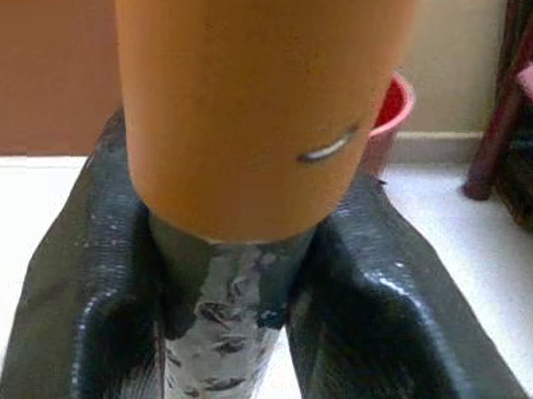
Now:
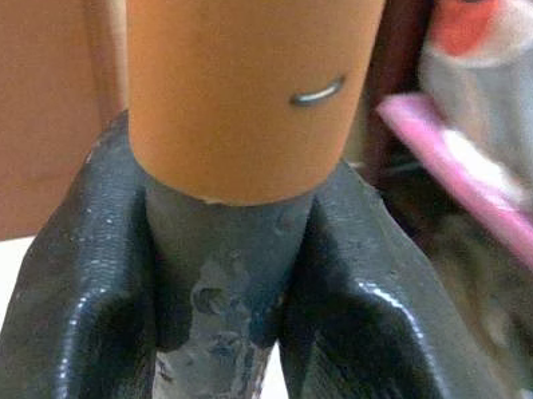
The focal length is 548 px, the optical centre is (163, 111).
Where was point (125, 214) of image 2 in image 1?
on the gripper
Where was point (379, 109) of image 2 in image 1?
[521, 75]
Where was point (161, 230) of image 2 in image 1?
on the gripper
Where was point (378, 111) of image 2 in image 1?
[518, 78]
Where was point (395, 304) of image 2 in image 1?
on the gripper
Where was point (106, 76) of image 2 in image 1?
hidden
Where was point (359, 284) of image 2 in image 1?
on the gripper
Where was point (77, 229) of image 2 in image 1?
on the gripper
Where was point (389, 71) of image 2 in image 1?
out of view
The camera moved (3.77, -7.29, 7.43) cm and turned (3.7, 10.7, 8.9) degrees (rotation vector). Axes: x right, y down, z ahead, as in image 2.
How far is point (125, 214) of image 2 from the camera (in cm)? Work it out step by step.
Match in image 1: it moves with the camera, so can't triangulate
Depth: about 6.7 cm
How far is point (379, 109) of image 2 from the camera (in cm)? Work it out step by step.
Match in image 1: (521, 75)
Lens distortion: small
Without the rotation = (521, 75) rotated by (-3.7, -10.7, -8.9) degrees = (383, 70)
Parallax in y = 70 - 109 = -39 px
Pixels from centre = 70 - 111 = -41 px
Depth = (focal length * move down - pixels from centre * move ahead) / parallax = (548 * (-7.29) - (-41) * 7.43) / (-39) = (-3994.92 - (-304.63)) / (-39) = -3690.29 / (-39) = 94.6 cm
